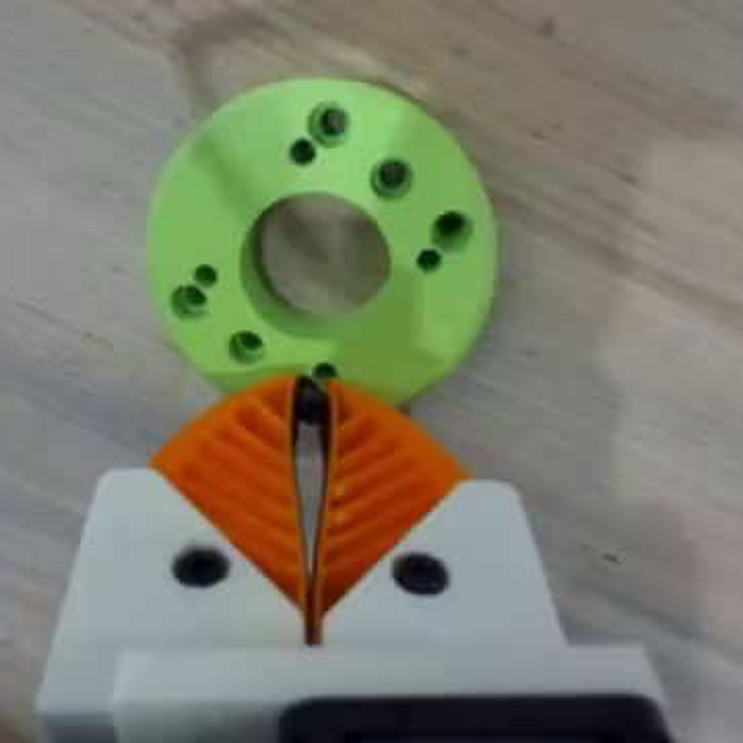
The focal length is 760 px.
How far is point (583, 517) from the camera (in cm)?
23.1
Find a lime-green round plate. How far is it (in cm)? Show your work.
Position in the image: (331, 137)
Edges: (148, 227), (496, 249)
Apparent span = sqrt((496 - 148)**2 + (249 - 227)**2) = 349 px
Actual span ~ 8.9 cm
Depth = focal length * actual span / apparent span = 760 * 8.9 / 349 = 19.4 cm
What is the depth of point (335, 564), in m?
0.155
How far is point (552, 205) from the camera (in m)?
0.198
